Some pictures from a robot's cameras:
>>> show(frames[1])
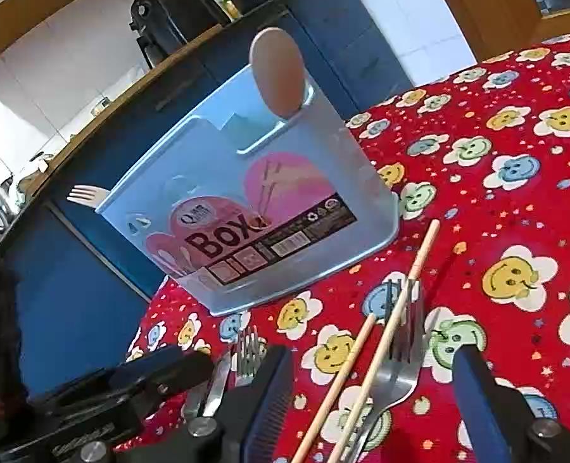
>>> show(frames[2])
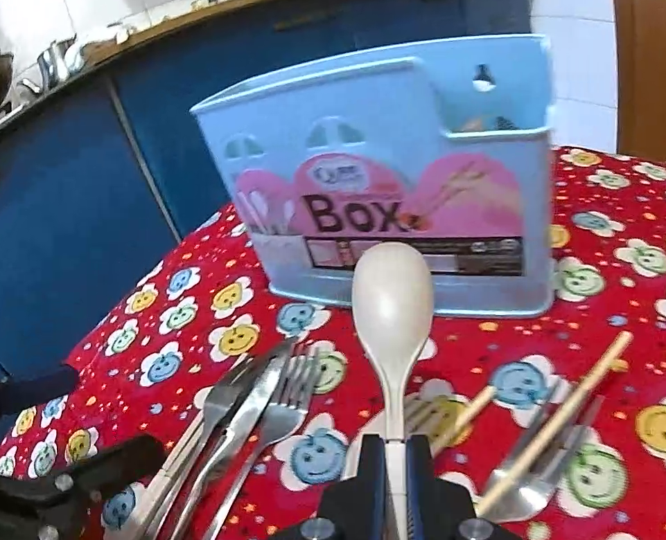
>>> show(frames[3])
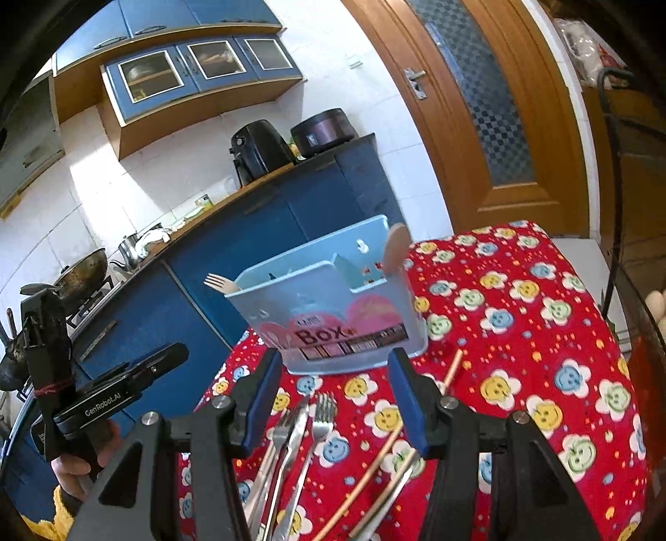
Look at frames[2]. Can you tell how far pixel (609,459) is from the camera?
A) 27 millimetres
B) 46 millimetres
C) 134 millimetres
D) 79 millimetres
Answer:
C
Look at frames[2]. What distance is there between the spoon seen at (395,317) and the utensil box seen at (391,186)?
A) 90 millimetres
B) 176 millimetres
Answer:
A
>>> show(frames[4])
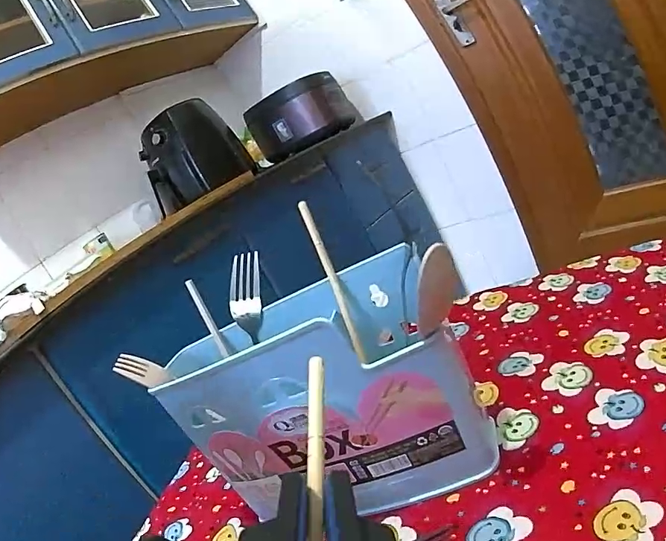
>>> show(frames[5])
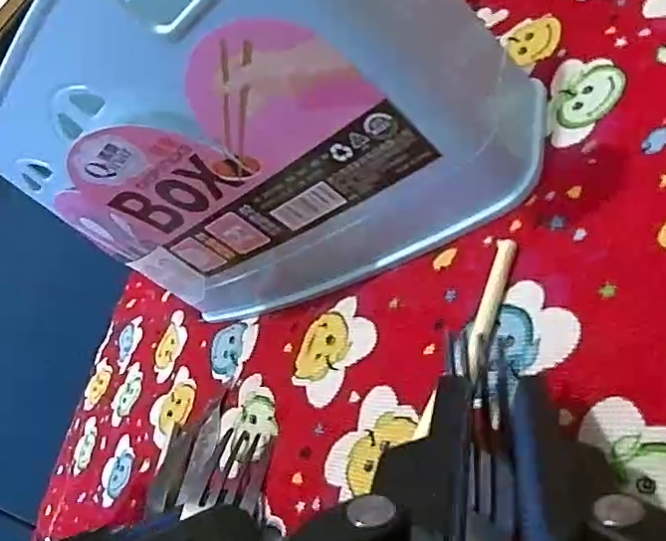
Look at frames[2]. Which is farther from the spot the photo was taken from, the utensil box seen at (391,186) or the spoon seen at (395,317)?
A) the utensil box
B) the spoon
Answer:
A
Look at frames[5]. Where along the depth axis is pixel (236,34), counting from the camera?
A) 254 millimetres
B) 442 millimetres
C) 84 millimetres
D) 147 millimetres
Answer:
D
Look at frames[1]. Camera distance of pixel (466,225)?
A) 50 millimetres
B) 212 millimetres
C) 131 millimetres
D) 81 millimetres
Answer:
B
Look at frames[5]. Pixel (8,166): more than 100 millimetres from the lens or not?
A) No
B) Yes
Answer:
B
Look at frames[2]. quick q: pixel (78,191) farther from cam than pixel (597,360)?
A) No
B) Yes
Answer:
B
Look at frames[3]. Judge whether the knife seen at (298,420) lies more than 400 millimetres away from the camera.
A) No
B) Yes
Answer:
A
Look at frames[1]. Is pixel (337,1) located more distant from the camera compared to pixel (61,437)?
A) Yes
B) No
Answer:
A
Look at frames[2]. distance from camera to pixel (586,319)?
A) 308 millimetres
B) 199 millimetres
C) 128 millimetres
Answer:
B
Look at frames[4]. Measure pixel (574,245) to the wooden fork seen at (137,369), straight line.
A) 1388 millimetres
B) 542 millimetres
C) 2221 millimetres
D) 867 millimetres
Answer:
A
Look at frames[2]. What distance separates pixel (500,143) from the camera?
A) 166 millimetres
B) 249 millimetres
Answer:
A
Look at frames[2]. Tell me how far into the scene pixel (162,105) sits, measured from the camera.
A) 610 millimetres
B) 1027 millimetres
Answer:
A
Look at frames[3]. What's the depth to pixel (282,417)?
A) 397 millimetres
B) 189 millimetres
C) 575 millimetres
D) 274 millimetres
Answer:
D
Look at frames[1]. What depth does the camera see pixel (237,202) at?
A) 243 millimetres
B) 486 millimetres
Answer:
A
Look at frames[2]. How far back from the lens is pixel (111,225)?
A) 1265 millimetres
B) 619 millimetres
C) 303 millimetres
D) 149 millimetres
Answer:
B
